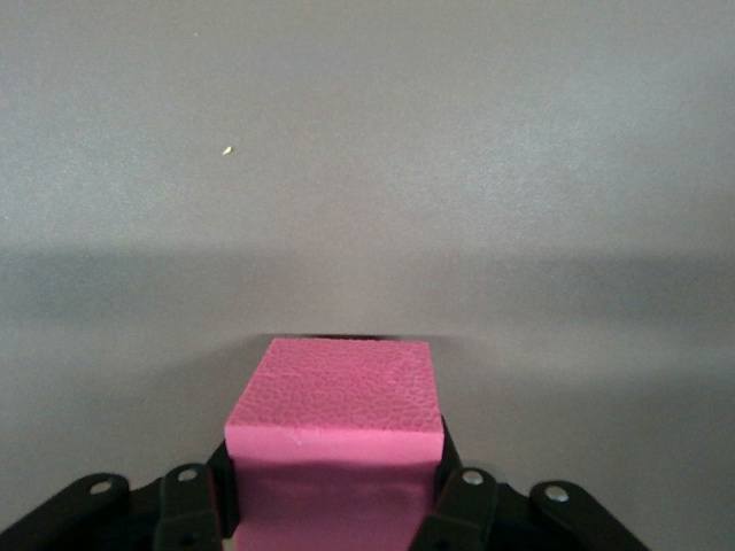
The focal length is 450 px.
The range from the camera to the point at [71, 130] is 17.7 cm.
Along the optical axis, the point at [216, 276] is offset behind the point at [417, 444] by 6.7 cm.
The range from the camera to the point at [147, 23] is 17.4 cm.
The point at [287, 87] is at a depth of 18.1 cm.
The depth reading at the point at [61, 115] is 17.6 cm.
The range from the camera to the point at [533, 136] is 19.0 cm.
